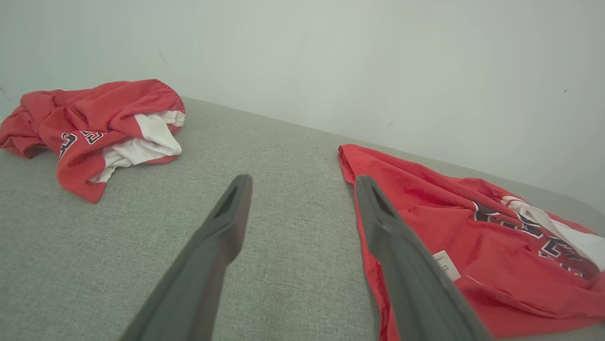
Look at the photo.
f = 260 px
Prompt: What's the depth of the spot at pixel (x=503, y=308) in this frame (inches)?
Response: Approximately 8.8 inches

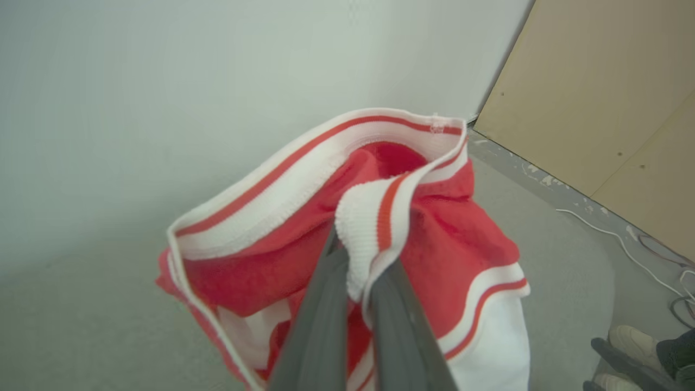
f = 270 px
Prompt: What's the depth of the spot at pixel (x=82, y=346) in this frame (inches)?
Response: Approximately 8.6 inches

